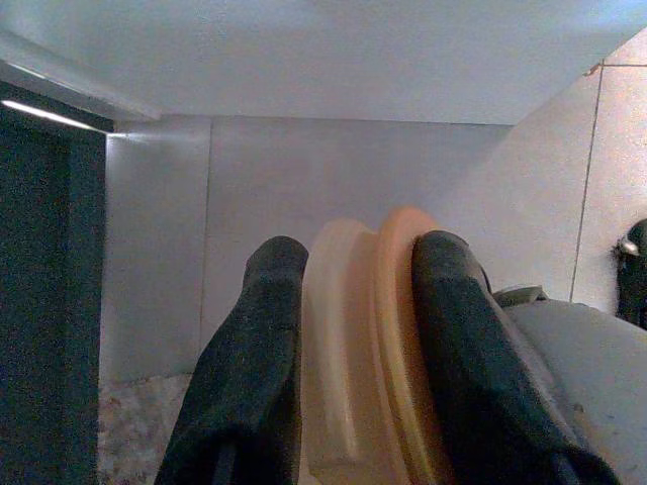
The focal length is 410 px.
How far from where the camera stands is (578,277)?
23.28 inches

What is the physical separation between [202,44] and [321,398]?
352mm

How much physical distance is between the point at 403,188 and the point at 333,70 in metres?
0.265

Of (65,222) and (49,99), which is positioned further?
(65,222)

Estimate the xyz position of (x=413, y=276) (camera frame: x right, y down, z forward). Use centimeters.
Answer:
(1.7, 0.7, 8.0)

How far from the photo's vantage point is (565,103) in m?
0.582

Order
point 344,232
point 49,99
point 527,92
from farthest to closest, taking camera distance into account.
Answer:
1. point 49,99
2. point 527,92
3. point 344,232

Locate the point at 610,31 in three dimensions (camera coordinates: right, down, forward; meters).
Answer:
(0.187, -0.138, 0.272)

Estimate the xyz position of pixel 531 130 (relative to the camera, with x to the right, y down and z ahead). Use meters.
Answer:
(0.293, -0.157, 0.590)

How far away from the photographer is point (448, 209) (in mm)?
613

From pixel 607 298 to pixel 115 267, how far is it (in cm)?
76.9

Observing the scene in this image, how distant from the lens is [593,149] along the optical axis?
1.899 feet

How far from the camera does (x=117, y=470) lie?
2.340ft

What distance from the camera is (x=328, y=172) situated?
63.6 centimetres

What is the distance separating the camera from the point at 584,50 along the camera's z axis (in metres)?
0.308

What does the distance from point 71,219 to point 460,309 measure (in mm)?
741

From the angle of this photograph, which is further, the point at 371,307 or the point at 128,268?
the point at 128,268

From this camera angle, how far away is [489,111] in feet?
1.702

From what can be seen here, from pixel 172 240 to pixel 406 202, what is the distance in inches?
15.17

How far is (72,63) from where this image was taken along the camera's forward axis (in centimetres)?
42.6

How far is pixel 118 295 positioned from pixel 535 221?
0.677 metres

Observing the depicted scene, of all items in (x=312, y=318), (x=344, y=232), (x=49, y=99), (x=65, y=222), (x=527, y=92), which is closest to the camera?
(x=312, y=318)

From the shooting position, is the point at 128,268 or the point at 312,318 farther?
the point at 128,268
